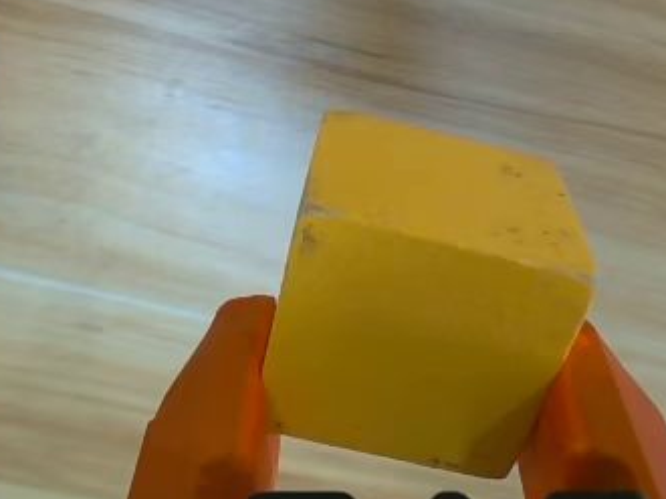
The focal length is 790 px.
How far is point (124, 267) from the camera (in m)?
0.276
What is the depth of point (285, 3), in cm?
24.2
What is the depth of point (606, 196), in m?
0.271
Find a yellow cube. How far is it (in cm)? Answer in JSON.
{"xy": [438, 283], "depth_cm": 11.0}
